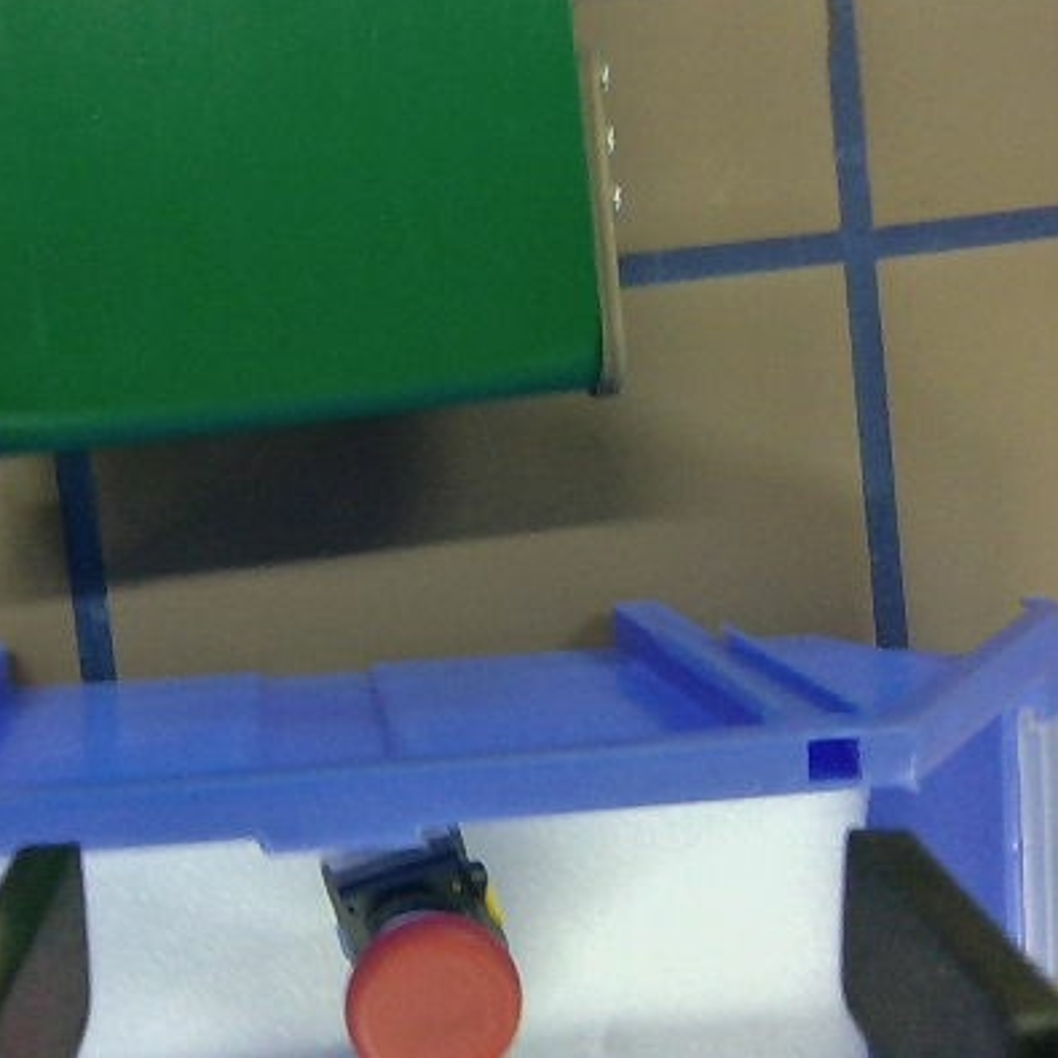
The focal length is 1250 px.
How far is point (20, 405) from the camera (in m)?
0.291
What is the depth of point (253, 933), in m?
0.351
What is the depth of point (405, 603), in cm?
36.8
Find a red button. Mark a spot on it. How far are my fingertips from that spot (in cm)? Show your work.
Where the fingertips would meet: pixel (456, 863), depth ≈ 16.0 cm
Red button: pixel (432, 992), depth ≈ 27.8 cm
Ahead = object depth − fingertip depth = 27.8 − 16.0 = 11.8 cm
Right of the fingertips ≈ 0.3 cm
Down from the fingertips ≈ 7.1 cm
Straight-line distance = √(ahead² + right² + down²) = √(11.8² + 0.3² + 7.1²) = 13.8 cm
